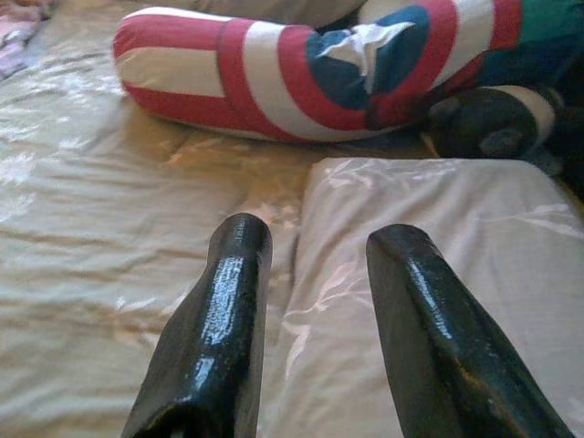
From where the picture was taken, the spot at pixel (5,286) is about 444 mm away.
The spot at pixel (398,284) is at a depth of 79 mm.
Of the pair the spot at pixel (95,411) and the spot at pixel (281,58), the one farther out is the spot at pixel (281,58).
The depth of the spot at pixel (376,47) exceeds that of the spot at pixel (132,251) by 101 mm.
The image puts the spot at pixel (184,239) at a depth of 531 mm.
